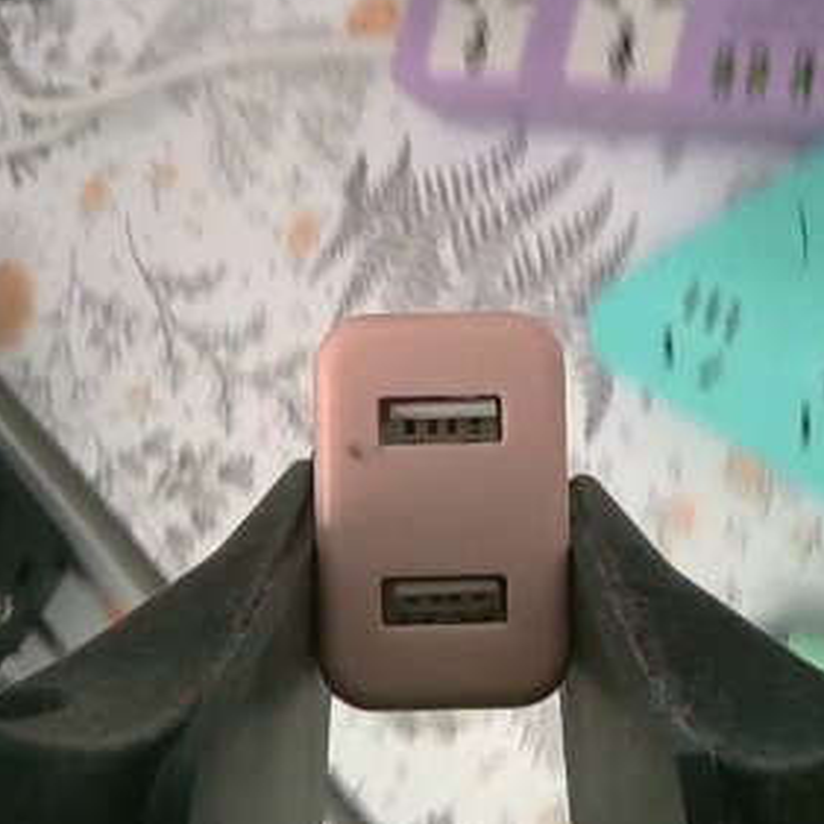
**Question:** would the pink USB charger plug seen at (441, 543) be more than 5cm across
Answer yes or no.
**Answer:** no

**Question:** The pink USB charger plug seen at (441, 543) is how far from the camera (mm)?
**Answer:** I'd estimate 117mm.

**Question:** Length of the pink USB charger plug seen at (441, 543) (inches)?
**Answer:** Looks like 1.6in.

